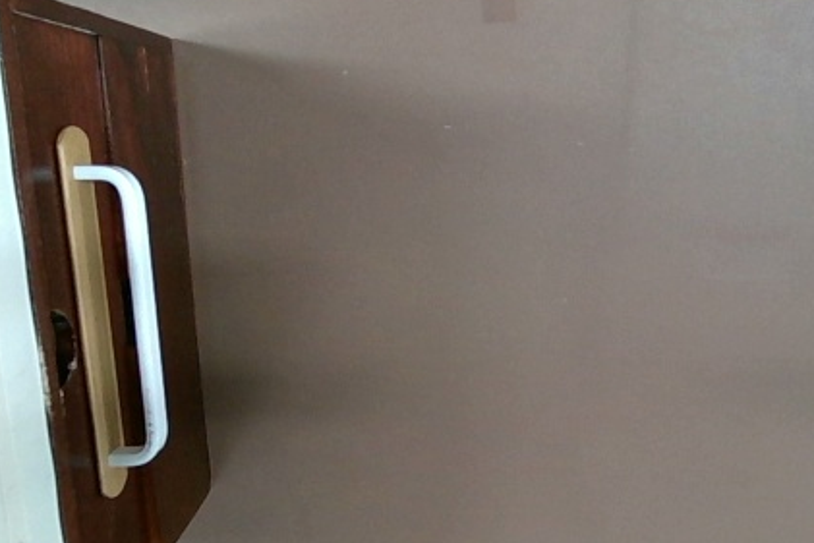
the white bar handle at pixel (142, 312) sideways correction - Left: 15.4 cm
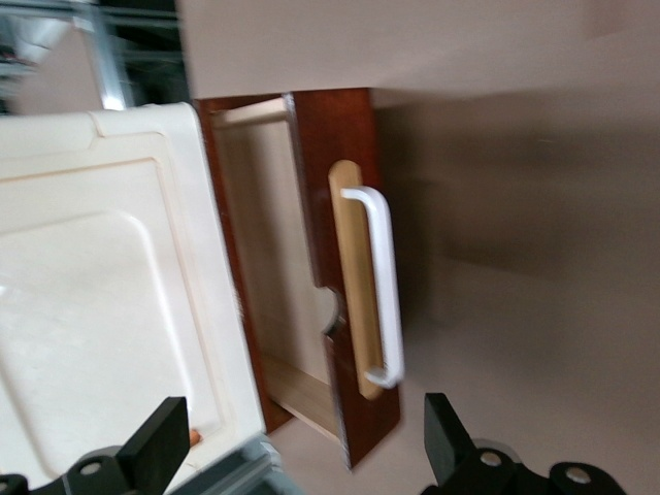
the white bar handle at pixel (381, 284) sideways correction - Right: 5.0 cm
